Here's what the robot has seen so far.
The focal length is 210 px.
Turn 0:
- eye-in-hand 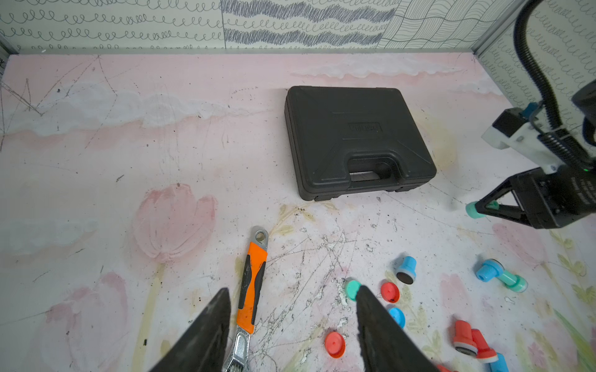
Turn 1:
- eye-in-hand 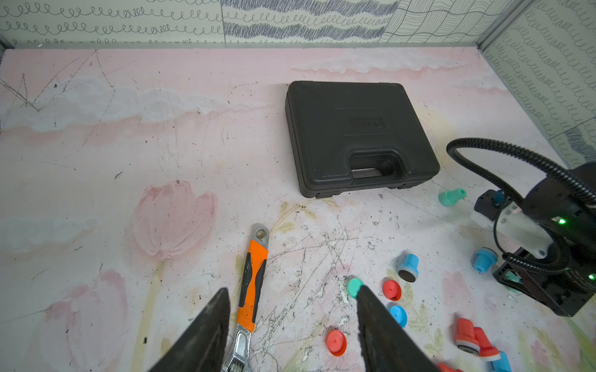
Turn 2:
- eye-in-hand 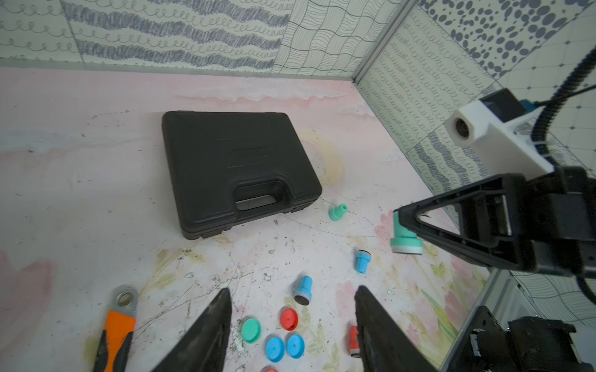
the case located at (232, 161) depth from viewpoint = 0.33 m
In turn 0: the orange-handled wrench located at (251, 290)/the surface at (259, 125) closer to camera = The orange-handled wrench located at (251, 290)
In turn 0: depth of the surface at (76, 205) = 0.29 m
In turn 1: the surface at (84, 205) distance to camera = 0.28 m
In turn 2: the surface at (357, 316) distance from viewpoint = 0.09 m
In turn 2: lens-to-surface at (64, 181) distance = 0.28 m
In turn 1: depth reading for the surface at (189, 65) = 0.41 m
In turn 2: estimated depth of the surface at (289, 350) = 0.29 m
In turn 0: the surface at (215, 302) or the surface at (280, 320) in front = The surface at (215, 302)
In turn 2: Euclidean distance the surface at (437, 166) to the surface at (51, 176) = 0.90 m
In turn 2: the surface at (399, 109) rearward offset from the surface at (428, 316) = 0.34 m
